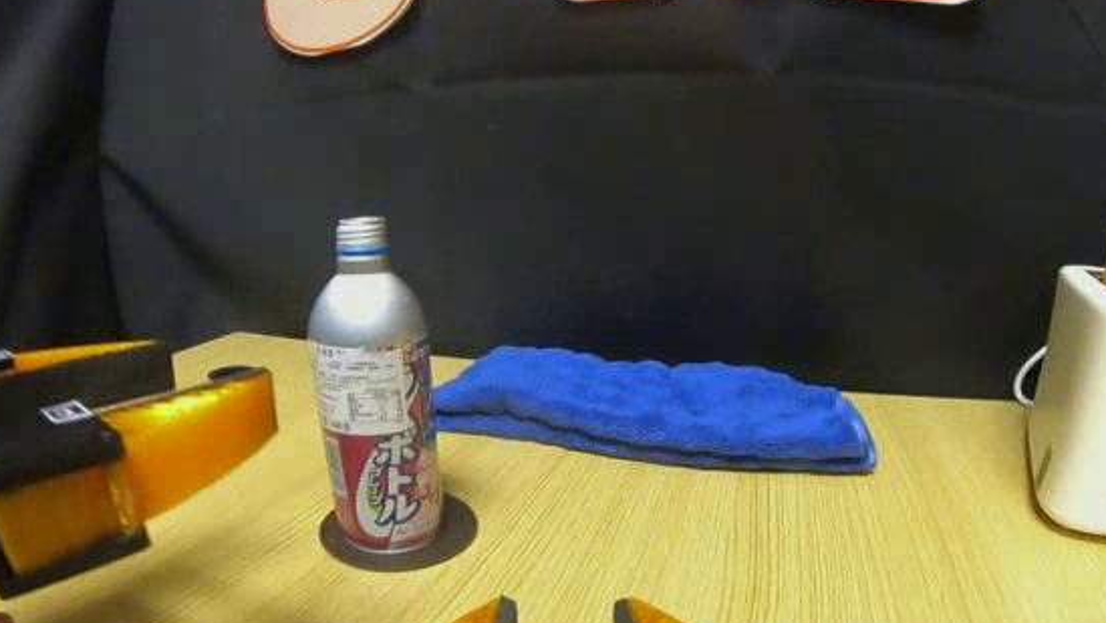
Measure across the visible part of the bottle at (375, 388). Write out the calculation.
Real span ~ 5.8 cm
Edges: (316, 394), (433, 383)
Apparent span = sqrt((433 - 316)**2 + (394 - 383)**2) = 118 px
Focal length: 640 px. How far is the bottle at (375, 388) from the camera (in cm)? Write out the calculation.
Depth = focal length * real span / apparent span = 640 * 5.8 / 118 = 31.5 cm
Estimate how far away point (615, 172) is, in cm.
57.0
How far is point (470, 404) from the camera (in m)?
0.515
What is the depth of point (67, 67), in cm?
71.2
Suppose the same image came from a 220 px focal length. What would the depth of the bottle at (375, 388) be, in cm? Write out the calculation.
Depth = focal length * real span / apparent span = 220 * 5.8 / 118 = 10.8 cm
